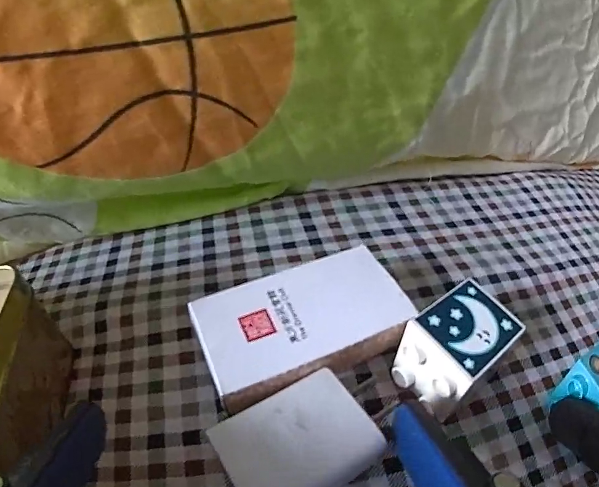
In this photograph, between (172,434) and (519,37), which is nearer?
(172,434)

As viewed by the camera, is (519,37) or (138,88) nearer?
(138,88)

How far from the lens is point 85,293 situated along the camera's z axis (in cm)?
17.0

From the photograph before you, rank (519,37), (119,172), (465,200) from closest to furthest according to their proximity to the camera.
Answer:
(119,172)
(519,37)
(465,200)

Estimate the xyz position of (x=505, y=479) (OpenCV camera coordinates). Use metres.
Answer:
(0.050, 0.051, 0.065)

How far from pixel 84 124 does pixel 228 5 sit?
7.3 cm

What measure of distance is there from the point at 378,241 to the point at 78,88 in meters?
0.160

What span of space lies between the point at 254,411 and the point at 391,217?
0.476 feet

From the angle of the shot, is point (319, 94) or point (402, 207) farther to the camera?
point (402, 207)

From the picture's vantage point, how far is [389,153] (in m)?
0.201

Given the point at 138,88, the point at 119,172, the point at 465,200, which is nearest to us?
the point at 138,88

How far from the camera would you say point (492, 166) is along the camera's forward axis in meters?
0.244

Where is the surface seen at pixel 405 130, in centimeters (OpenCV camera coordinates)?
(5.7, -6.1, 19.0)

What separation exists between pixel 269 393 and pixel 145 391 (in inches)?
2.18

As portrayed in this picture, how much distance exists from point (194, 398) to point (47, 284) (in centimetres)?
11.7

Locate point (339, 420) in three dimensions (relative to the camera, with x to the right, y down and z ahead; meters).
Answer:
(0.013, 0.053, 0.105)

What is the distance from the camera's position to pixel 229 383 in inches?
4.38

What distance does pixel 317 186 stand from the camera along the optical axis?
0.226 metres

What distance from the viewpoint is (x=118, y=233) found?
0.210 meters

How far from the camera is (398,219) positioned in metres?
0.215

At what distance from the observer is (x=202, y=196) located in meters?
0.201

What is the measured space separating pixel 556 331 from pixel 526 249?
0.188 feet

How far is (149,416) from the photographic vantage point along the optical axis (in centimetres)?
12.4
